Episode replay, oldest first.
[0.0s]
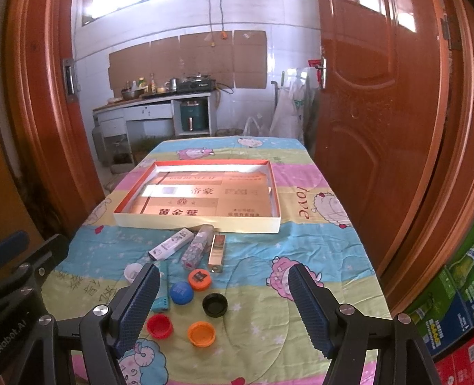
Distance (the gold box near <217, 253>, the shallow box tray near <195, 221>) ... 3.1 inches
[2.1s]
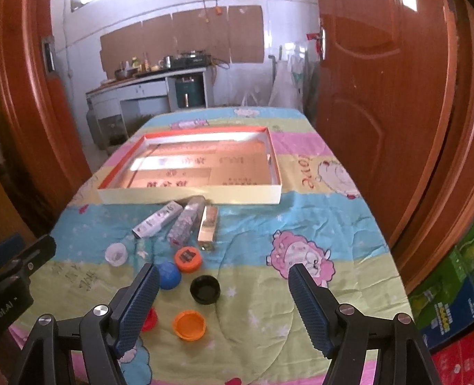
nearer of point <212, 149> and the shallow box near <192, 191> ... the shallow box near <192, 191>
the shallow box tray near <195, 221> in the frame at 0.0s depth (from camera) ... 13.5 inches
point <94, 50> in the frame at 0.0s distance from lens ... 68.8 inches
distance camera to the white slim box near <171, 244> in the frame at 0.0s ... 12.4 inches
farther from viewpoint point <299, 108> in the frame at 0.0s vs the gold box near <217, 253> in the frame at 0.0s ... point <299, 108> in the frame at 0.0s
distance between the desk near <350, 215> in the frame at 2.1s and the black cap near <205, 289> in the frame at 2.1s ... 9.0 inches
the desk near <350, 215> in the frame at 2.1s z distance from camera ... 11.2 inches
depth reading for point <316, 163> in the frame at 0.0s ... 48.1 inches
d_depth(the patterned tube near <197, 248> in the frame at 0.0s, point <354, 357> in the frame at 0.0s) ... 9.9 inches
